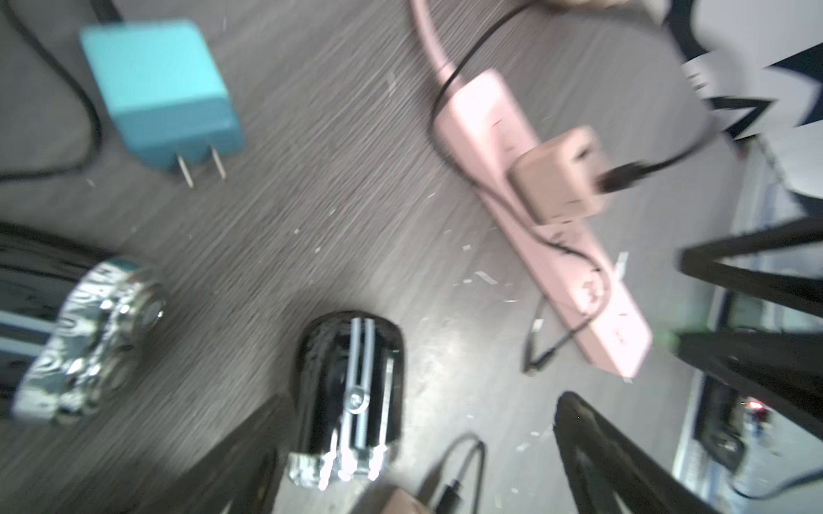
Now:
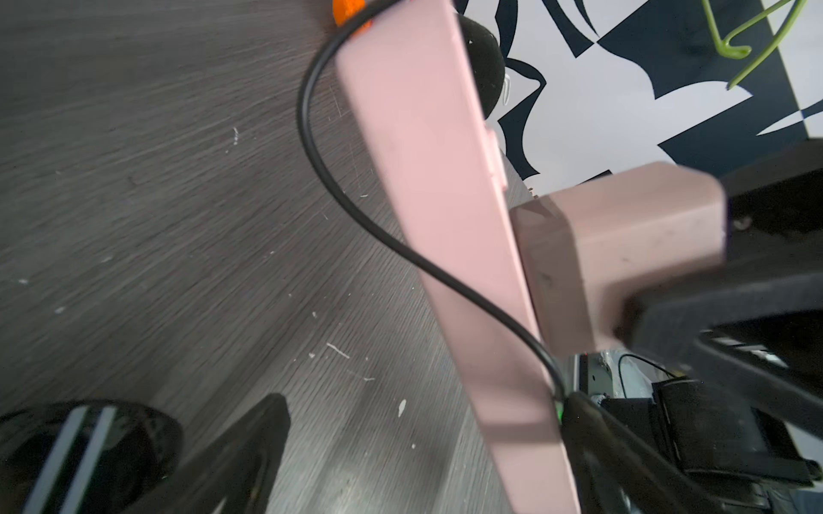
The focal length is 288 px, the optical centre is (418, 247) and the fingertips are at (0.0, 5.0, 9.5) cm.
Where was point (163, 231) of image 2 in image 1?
[359, 185]
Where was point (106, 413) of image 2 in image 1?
[368, 322]
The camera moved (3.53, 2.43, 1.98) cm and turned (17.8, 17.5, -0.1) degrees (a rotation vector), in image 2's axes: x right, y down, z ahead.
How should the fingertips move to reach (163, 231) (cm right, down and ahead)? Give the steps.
Same point in image 1: (359, 185)
Lens distortion: small
With the camera's turn undone = (359, 185) rotated by (-17.8, -17.5, 0.1) degrees = (260, 274)
Parallax in x = 260 - 163 = 97 px
Pixels from centre = 260 - 418 = -158 px
Depth = (focal length * move right - pixels from centre * move ahead) / parallax = (288 * 3.53 - (-158) * 1.98) / 97 = (1016.64 - (-312.84)) / 97 = 1329.48 / 97 = 13.7 cm
Right of the camera = (x - centre x) * depth / focal length = (163 - 418) * 13.7 / 288 = -12.1 cm
Down from the camera = (y - centre y) * depth / focal length = (231 - 247) * 13.7 / 288 = -0.8 cm
Offset = (right, down, depth) - fingertips = (-12.1, -0.8, 13.7) - (0.0, 5.0, 9.5) = (-12.1, -5.8, 4.2) cm
Between the fingers? no
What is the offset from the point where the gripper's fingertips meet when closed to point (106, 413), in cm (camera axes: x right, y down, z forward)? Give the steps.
Same point in image 1: (368, 322)
Lens distortion: small
With the camera's turn undone = (368, 322) rotated by (-17.8, -17.5, 0.1) degrees = (251, 447)
Parallax in x = 251 - 106 = 145 px
Pixels from centre = 251 - 418 = -167 px
Depth = (focal length * move right - pixels from centre * move ahead) / parallax = (288 * 3.53 - (-167) * 1.98) / 145 = (1016.64 - (-330.66)) / 145 = 1347.3 / 145 = 9.3 cm
Right of the camera: about -10.2 cm
Down from the camera: about 5.1 cm
Offset = (right, down, depth) - fingertips = (-10.2, 5.1, 9.3) - (0.0, 5.0, 9.5) = (-10.2, 0.1, -0.2) cm
Between the fingers? no
